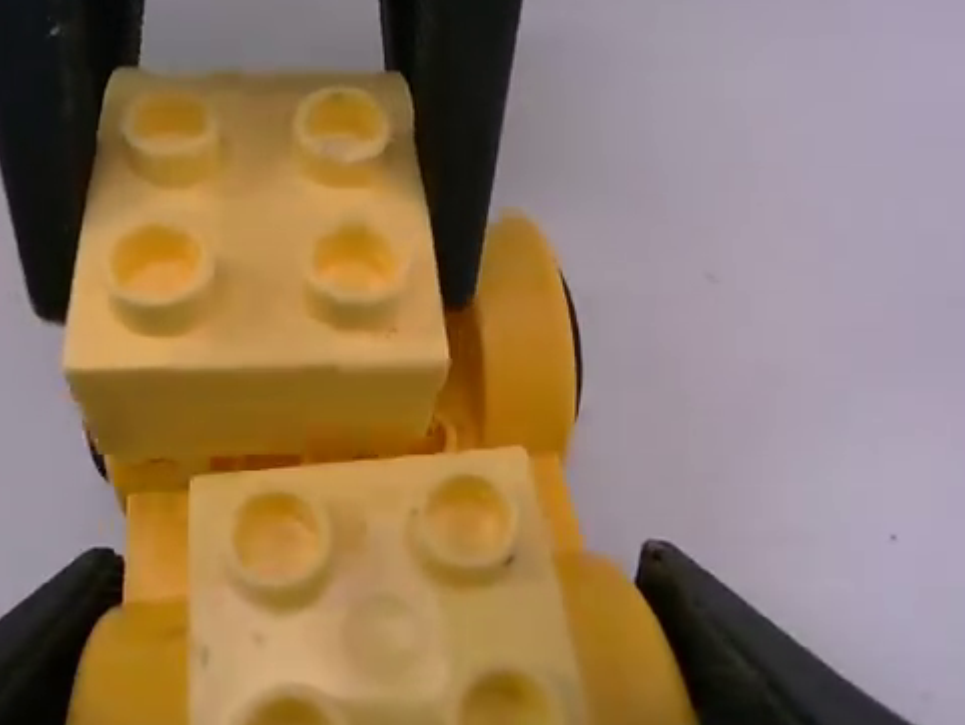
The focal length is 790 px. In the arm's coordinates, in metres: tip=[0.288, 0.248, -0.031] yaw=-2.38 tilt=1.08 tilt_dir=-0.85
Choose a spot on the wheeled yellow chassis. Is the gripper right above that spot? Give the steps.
Wheeled yellow chassis: pixel (625, 665)
Going straight down, the gripper lands at: (378, 591)
Error right in the image ≈ 0.020 m
Error up in the image ≈ -0.012 m
Image right, in the arm's axes = (cos(yaw), sin(yaw)) = (cos(-2.38), sin(-2.38)) = (-0.724, -0.690)
Image up, in the arm's axes = (-sin(yaw), cos(yaw)) = (0.690, -0.724)
Move = error right × image right + error up × image up = 0.020 × (-0.724, -0.690) + (-0.012) × (0.690, -0.724) = (-0.023, -0.005) m
New position = tip + move = (0.288, 0.248) + (-0.023, -0.005) = (0.265, 0.243) m
Distance to move = √((-0.023)² + (-0.005)²) = 0.024 m
Lined up (within 0.02 m)? 0.024 ≥ 0.02, so no
